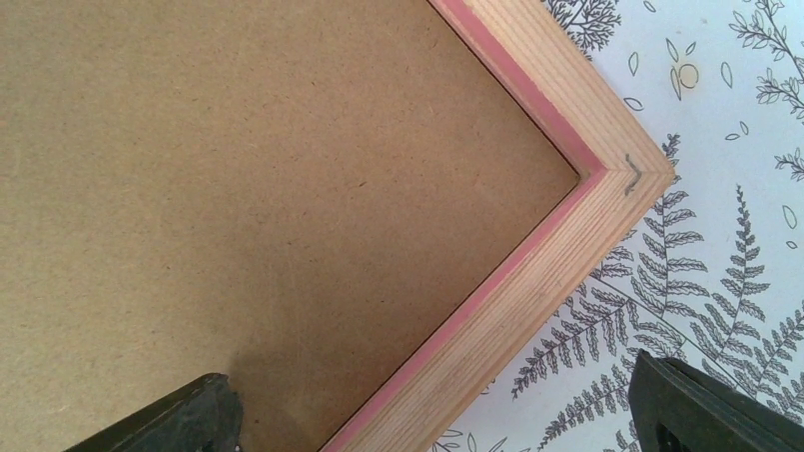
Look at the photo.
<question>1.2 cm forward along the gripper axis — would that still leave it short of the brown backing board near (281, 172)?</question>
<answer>Yes</answer>
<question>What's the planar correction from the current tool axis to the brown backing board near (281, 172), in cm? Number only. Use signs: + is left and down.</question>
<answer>3.7, -4.3</answer>
